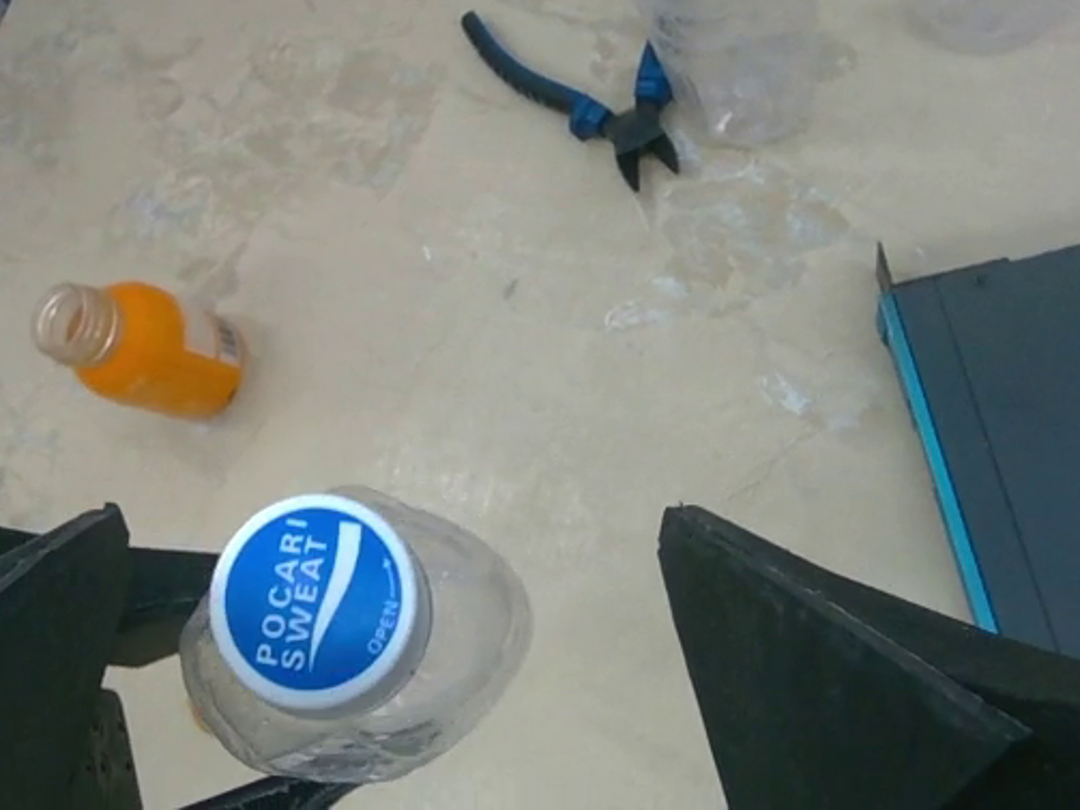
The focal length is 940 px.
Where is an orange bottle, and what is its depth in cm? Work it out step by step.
Location: (153, 353)
Opposite edges: (112, 400), (164, 292)
Size in pixels = √((164 − 112)² + (400 − 292)²) = 120 px
True size ≈ 6.1 cm
Depth = focal length × true size ÷ size in pixels = 940 × 6.1 ÷ 120 = 47.8 cm
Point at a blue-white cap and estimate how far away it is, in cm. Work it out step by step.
Location: (318, 615)
Opposite edges: (317, 495), (317, 712)
Size in pixels = 712 − 495 = 217 px
True size ≈ 2.9 cm
Depth = focal length × true size ÷ size in pixels = 940 × 2.9 ÷ 217 = 12.6 cm
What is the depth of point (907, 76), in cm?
42.1
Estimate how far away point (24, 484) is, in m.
0.583
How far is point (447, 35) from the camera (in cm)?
53.4
